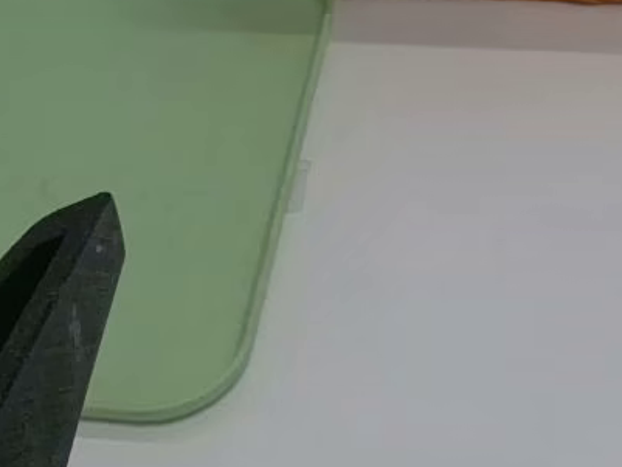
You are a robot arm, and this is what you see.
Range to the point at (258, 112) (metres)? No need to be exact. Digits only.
0.46
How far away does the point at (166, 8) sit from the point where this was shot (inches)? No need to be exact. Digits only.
20
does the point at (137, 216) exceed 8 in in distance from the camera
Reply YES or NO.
YES
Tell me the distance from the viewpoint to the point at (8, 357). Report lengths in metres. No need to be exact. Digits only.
0.09
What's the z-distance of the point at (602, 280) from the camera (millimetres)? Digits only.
379
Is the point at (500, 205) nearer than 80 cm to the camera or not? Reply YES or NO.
YES
